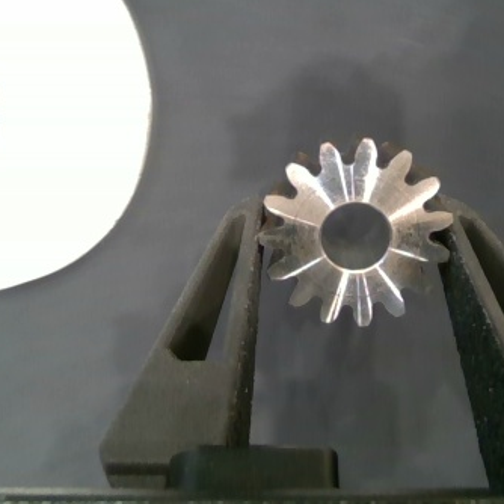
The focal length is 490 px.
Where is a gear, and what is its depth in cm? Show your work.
Position in the image: (358, 186)
Edges: (293, 303), (411, 156)
Size in the image = sqrt((411 - 293)**2 + (303 - 156)**2) = 189 px
Physical size ~ 4.2 cm
Depth = focal length * physical size / size in the image = 490 * 4.2 / 189 = 10.9 cm
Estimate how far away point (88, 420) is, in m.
0.204
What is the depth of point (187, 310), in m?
0.085
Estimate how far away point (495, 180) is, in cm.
17.2
